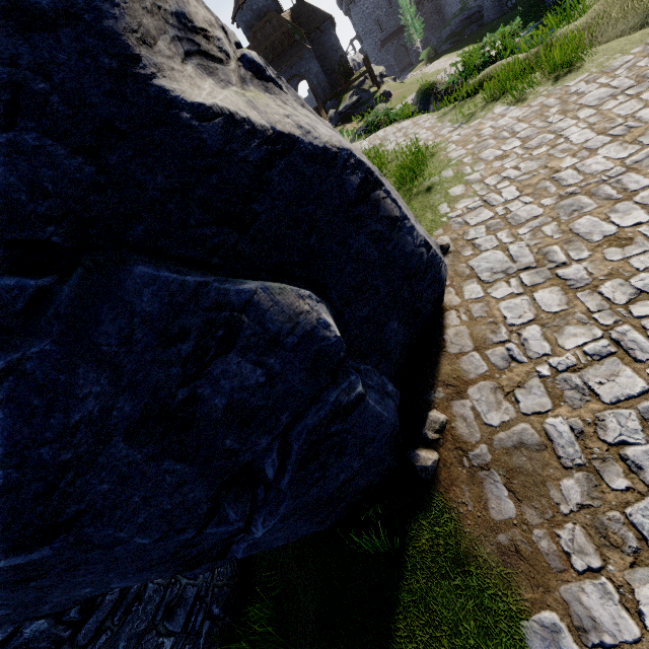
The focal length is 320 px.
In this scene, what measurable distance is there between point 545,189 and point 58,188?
5.32 m

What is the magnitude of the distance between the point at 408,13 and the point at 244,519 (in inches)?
2880

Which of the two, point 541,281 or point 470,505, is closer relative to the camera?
point 470,505

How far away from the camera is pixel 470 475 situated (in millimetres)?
2895

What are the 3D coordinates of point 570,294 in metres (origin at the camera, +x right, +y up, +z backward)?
(2.54, 0.31, -3.35)

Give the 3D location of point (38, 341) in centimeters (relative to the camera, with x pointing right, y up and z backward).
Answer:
(-125, -7, -141)

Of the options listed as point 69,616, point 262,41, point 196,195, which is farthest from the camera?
point 262,41

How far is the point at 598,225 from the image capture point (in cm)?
367

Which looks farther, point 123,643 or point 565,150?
point 565,150

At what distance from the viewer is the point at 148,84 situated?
151 centimetres

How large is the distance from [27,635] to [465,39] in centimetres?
6075

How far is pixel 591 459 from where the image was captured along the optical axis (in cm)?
255

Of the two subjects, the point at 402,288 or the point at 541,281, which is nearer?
the point at 402,288

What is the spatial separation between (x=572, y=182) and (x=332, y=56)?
43.1m

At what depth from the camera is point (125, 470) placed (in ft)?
5.18

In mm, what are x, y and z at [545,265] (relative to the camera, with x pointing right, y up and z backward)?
(2504, 673, -3684)

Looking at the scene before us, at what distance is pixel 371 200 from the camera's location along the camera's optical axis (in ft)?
7.94

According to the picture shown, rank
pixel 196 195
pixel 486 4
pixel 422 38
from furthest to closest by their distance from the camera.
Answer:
pixel 422 38, pixel 486 4, pixel 196 195

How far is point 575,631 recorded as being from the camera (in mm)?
2164

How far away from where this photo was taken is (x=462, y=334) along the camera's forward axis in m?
3.60

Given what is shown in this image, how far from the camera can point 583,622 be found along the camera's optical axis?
2.16 meters

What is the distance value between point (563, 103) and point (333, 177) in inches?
237

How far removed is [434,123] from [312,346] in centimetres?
967
